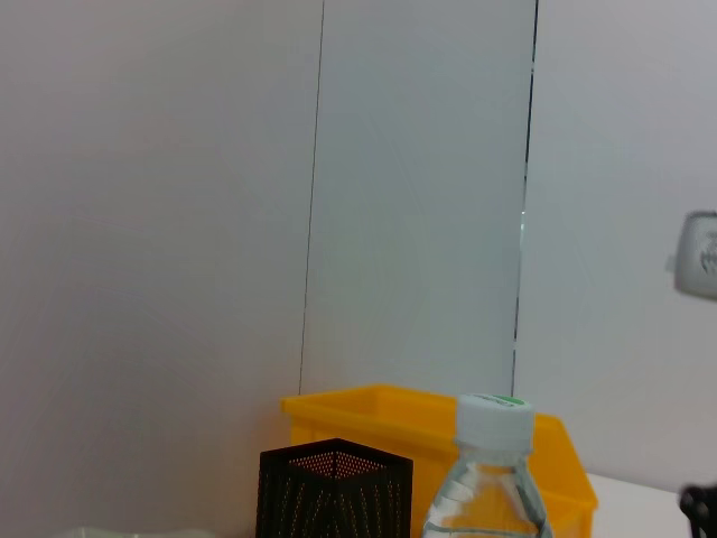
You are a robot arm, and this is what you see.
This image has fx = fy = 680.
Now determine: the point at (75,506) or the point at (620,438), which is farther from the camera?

Of the point at (75,506) and the point at (620,438), the one sitting further away is the point at (620,438).

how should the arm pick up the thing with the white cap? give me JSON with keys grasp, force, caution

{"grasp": "close around the body below the cap, keeping it upright", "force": "light to moderate", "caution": "thin clear plastic may crumple if squeezed, and don't twist the cap"}

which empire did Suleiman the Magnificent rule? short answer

The Ottoman Empire

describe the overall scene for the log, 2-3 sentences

A low view toward plain pale wall panels with thin vertical seams. Along the bottom are a black mesh holder, a clear bottle with a white cap, and a yellow-orange bin behind them. Parts of a whitish object and a dark one are cut off at the right edge.

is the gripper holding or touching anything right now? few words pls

Nothing that can be seen

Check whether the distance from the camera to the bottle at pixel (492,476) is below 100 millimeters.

no

